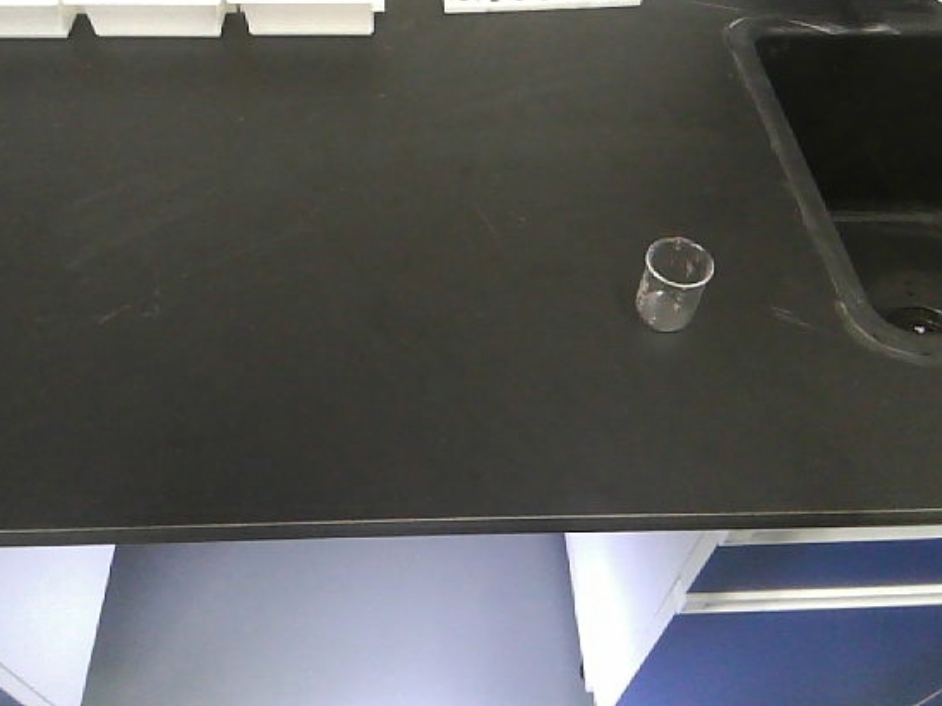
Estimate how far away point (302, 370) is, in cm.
62.1
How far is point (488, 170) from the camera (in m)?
0.765
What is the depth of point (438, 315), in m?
0.661
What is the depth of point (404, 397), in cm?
60.6
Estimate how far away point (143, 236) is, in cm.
71.0
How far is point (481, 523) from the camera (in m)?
0.554
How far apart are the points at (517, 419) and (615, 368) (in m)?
0.086
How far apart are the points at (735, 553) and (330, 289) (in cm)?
38.4
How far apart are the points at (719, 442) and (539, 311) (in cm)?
16.2
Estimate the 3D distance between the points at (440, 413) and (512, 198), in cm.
22.7
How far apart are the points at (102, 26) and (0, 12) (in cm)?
9.5
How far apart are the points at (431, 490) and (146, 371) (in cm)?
23.0
